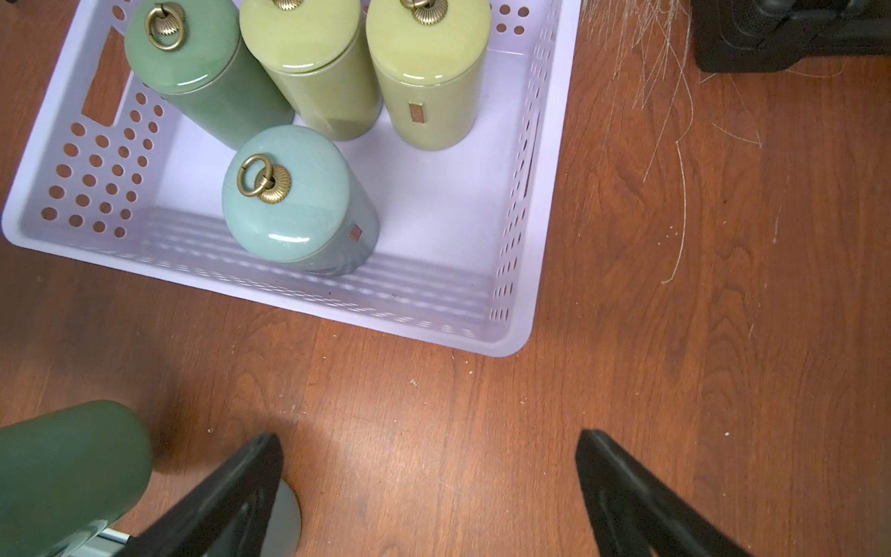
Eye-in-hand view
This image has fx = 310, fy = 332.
Operator: In normalised coordinates running from -1 at the right edge to +1 at the left edge, is the blue-green tea canister near [298, 210]'s horizontal coordinate negative or positive?
Robot: Positive
Operator: What sign is the basket near [112, 200]'s horizontal offset from centre if rightward counts as positive, positive or negative?
Robot: Negative
